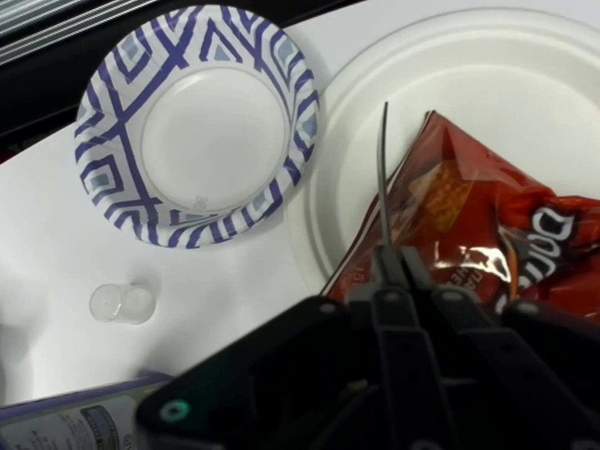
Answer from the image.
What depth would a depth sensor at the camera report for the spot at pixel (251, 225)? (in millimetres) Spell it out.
Two hundred forty-nine millimetres.

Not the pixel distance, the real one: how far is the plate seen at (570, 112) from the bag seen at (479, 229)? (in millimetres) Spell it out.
One hundred thirteen millimetres.

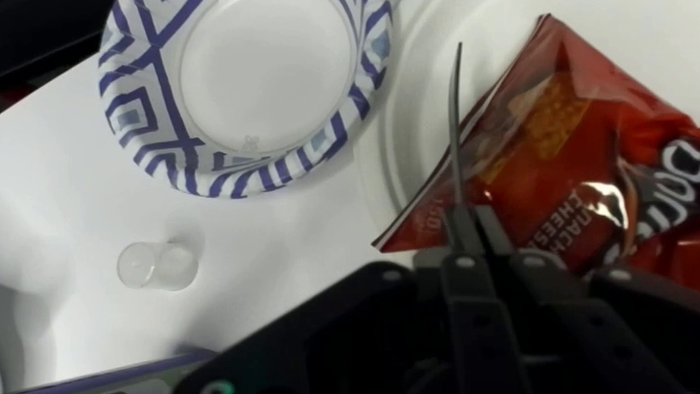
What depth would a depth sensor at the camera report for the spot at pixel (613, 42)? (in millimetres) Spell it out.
Two hundred thirty-eight millimetres.

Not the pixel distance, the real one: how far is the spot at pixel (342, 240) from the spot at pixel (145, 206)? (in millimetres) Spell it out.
One hundred fifteen millimetres.

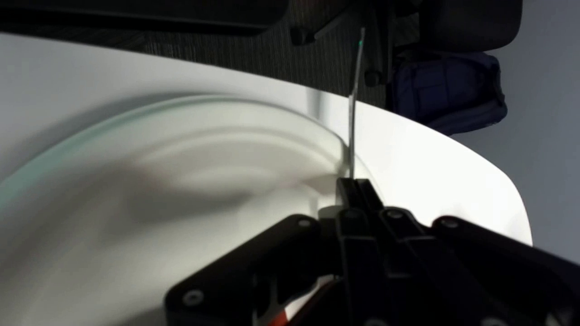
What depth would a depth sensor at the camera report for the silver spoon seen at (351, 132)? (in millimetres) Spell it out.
Two hundred one millimetres.

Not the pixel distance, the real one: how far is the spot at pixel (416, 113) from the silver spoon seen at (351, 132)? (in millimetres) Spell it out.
One thousand one hundred sixty-six millimetres.

